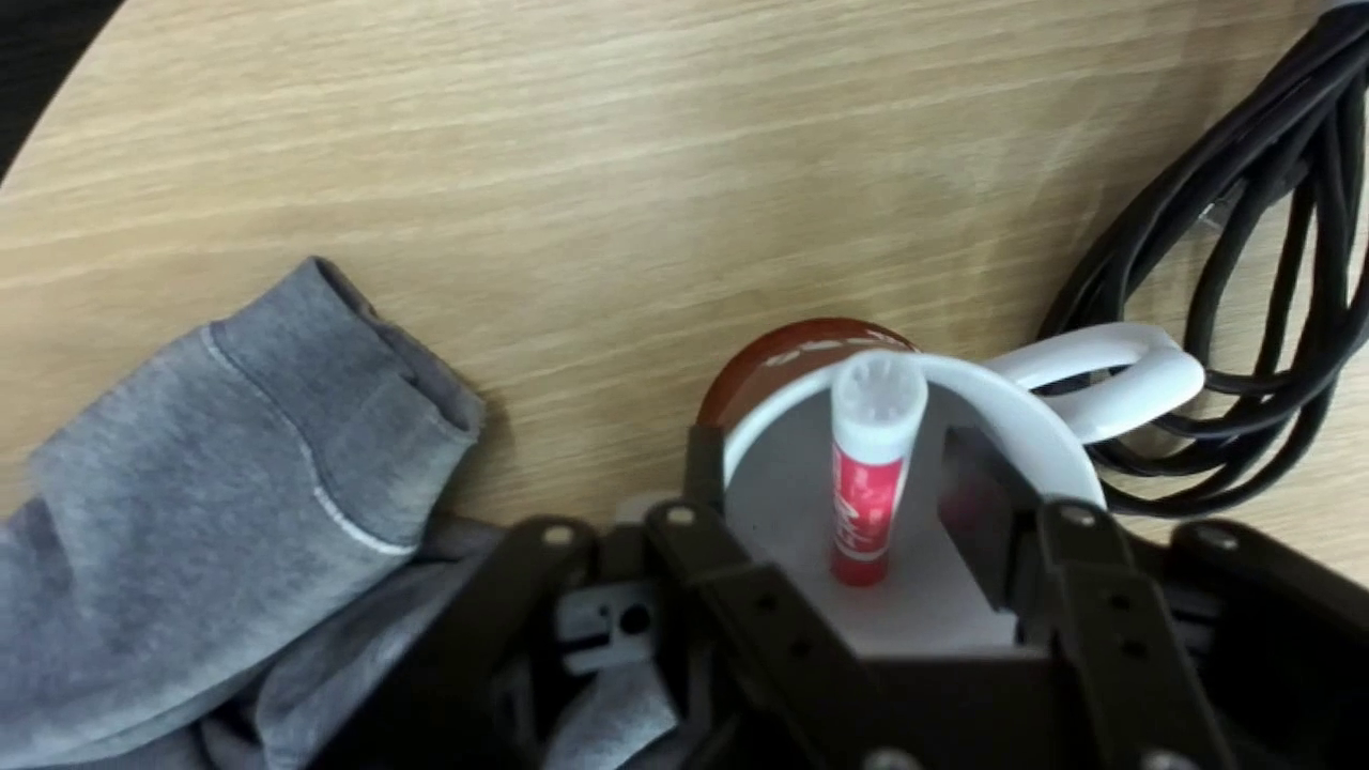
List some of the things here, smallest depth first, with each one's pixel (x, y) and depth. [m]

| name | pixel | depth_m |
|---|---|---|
| black cable | [1301, 132] | 0.215 |
| gray sweatshirt | [220, 557] | 0.222 |

